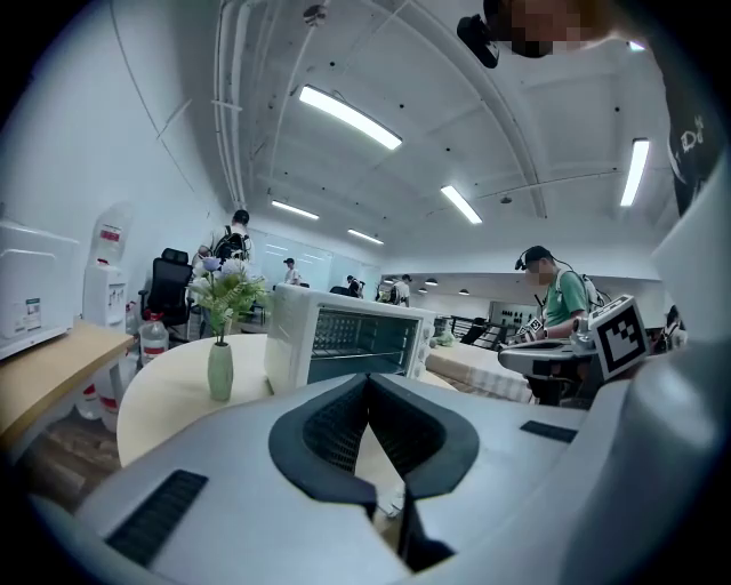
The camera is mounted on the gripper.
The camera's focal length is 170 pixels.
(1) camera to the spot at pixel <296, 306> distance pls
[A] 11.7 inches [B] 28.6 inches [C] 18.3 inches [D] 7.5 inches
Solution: [A] 11.7 inches
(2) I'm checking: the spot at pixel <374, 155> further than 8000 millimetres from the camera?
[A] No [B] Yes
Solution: [A] No
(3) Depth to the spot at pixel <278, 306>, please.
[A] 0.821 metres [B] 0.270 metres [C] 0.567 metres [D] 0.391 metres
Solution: [D] 0.391 metres
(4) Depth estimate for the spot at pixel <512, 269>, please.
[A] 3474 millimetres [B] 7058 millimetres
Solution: [A] 3474 millimetres
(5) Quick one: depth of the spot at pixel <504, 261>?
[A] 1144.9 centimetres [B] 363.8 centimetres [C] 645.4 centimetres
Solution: [B] 363.8 centimetres
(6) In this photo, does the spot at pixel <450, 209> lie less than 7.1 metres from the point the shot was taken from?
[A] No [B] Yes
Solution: [B] Yes
